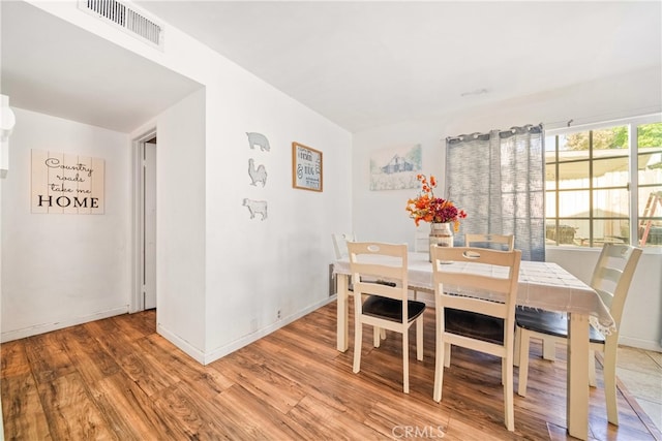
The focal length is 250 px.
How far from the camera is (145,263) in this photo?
10.00ft

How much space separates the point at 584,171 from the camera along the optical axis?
2461 mm

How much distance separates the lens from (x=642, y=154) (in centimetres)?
223

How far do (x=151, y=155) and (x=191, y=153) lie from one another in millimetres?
1542

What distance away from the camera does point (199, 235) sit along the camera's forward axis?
6.48 feet

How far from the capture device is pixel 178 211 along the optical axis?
2.19 metres

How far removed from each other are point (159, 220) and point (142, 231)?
86 cm

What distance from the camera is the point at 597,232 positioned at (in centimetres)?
239

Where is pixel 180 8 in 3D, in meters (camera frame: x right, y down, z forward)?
(-0.95, -1.34, 1.55)

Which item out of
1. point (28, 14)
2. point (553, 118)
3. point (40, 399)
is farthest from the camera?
point (553, 118)

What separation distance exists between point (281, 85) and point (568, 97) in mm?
2871

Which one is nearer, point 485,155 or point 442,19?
point 442,19

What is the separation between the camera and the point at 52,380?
5.64ft

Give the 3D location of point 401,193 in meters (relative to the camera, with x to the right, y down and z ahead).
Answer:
(0.98, -0.37, 3.40)

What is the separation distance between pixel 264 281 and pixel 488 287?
1848mm

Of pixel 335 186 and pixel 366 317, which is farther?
pixel 335 186

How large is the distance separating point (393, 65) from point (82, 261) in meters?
3.78

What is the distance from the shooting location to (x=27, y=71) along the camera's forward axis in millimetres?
1727

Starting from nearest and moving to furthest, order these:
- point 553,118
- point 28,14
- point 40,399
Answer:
point 28,14 < point 40,399 < point 553,118

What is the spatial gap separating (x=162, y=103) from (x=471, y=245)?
3.38 meters

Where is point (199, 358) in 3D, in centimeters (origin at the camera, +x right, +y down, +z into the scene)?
(-104, 110, 195)

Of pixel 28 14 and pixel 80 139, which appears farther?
pixel 80 139

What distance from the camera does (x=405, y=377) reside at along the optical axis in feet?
5.24
